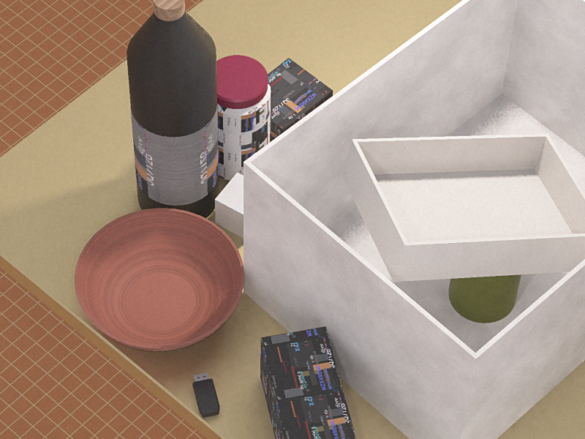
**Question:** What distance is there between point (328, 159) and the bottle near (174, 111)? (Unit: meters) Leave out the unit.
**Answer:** 0.17

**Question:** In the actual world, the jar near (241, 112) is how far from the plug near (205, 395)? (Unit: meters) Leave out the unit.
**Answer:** 0.30

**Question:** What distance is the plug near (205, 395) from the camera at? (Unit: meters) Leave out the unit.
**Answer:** 1.85

